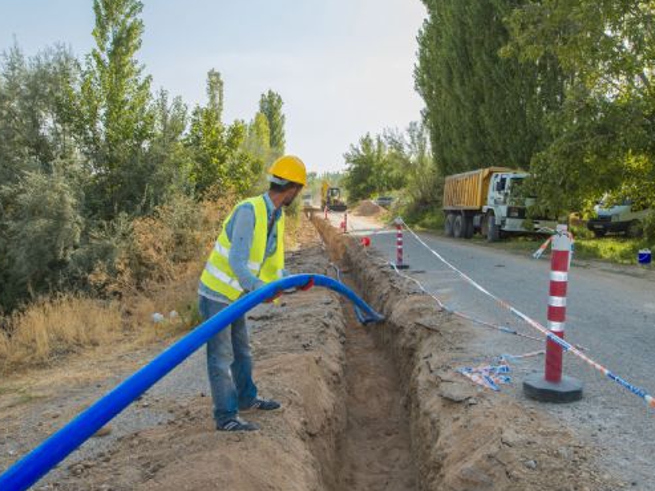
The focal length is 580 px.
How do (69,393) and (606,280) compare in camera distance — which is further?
(606,280)

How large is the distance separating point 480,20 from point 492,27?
603mm

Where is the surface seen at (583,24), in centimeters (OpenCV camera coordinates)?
(632, -545, 1390)

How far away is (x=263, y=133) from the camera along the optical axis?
4508 centimetres

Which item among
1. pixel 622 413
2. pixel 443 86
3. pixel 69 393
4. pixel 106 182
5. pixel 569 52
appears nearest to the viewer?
pixel 622 413

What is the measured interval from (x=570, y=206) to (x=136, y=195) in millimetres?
12925

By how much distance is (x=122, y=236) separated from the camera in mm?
16275

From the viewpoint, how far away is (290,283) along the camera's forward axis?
4103 millimetres

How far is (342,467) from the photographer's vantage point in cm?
516

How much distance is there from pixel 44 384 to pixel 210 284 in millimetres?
4009

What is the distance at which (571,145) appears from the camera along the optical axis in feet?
47.0

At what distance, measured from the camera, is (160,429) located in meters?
4.46

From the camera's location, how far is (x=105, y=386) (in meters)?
6.40

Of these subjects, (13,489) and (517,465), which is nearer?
(13,489)

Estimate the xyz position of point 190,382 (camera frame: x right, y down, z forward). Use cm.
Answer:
(-134, 135, 578)

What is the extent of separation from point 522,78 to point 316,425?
68.0 feet

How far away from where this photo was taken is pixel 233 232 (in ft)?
12.9

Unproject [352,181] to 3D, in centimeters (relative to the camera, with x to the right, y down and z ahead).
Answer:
(273, -689, 6157)

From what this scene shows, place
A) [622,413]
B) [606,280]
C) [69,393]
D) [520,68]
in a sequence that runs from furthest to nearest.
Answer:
[520,68] > [606,280] > [69,393] > [622,413]

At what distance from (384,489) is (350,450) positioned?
75cm

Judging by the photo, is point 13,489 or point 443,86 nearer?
point 13,489

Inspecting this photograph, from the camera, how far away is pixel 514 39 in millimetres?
16529

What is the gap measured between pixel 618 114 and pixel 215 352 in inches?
507
